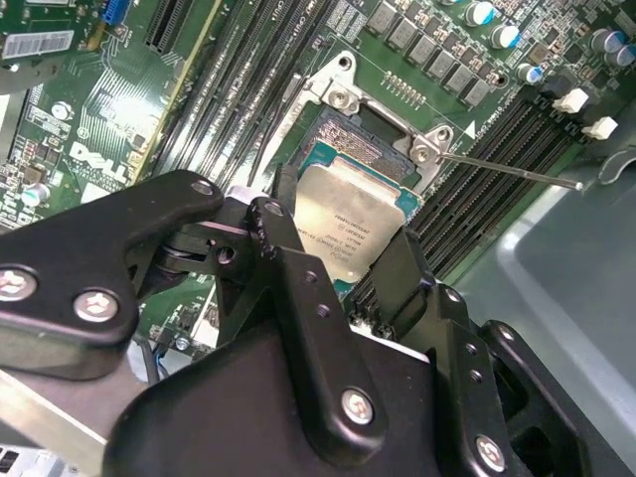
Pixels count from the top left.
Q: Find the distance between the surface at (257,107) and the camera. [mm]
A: Estimated at 175 mm.
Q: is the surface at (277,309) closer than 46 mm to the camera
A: No
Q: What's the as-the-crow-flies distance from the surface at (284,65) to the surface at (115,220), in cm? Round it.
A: That's roughly 12 cm.
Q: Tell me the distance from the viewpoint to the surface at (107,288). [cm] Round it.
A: 6 cm or so.
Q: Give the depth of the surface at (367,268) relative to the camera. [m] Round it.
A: It's roughly 0.16 m from the lens.
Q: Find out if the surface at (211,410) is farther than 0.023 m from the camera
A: Yes
